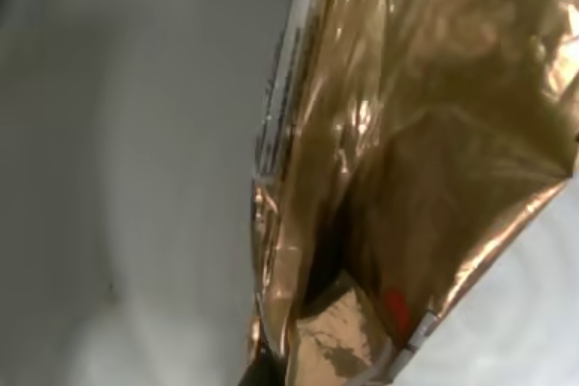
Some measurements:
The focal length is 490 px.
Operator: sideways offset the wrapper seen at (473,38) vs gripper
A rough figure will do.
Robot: It comes to 3 cm right.
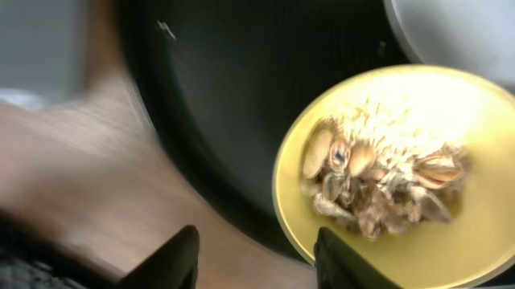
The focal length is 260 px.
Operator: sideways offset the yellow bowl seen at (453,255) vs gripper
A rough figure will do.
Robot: It comes to 10 cm right.
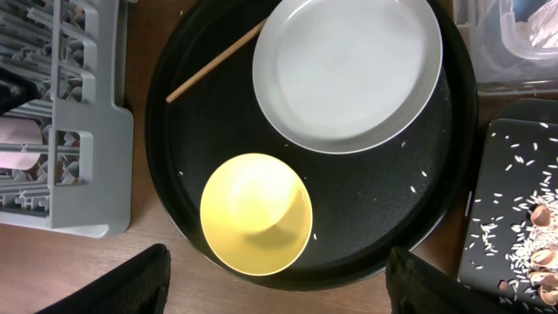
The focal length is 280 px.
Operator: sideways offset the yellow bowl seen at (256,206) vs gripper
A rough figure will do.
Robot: It comes to 2 cm left.
